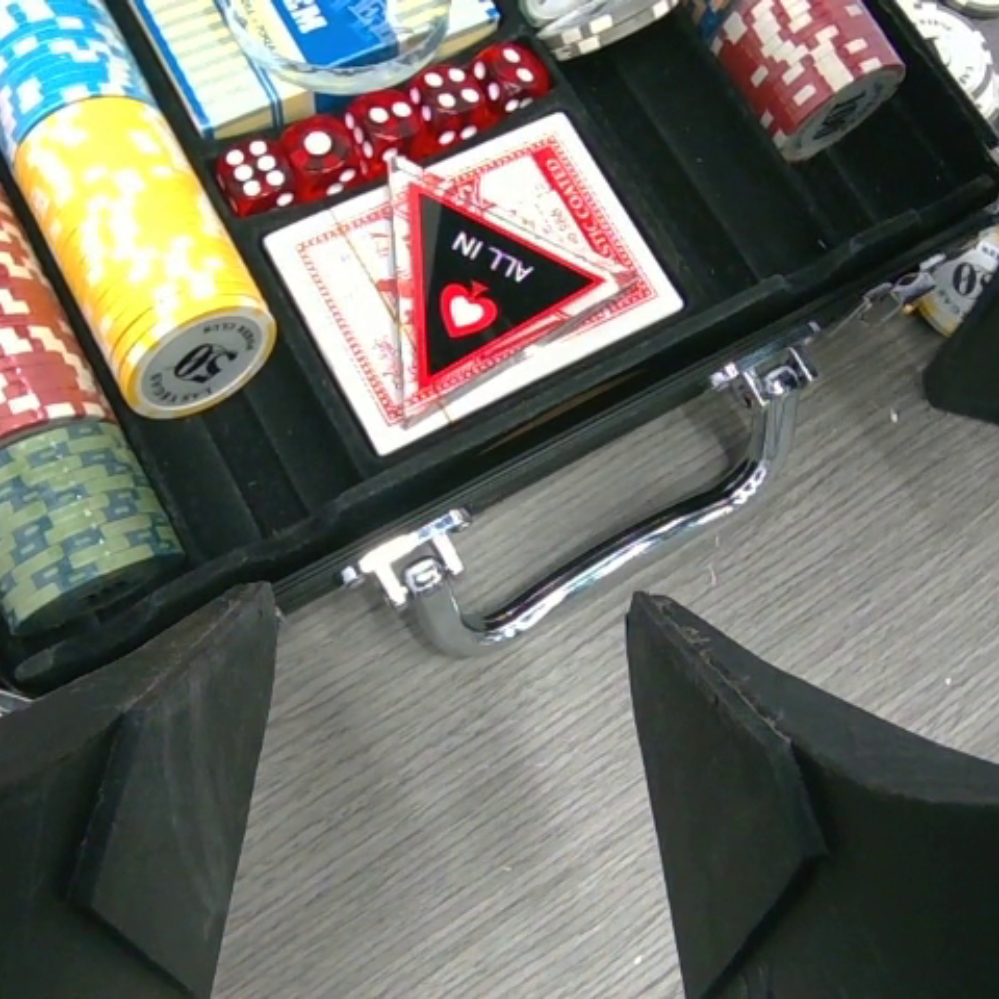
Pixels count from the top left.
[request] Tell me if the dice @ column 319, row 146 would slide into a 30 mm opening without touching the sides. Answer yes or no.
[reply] yes
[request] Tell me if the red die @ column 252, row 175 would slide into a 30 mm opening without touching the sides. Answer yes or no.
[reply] yes
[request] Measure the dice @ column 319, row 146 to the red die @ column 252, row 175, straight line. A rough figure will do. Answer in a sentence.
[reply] distance from the dice @ column 319, row 146 to the red die @ column 252, row 175 is roughly 19 mm
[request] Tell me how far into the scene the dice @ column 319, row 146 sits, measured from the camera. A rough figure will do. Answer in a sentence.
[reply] In this image, the depth of the dice @ column 319, row 146 is roughly 234 mm.
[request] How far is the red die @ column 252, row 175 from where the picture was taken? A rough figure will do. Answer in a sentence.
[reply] Along the camera's viewing axis, the red die @ column 252, row 175 is 229 mm out.
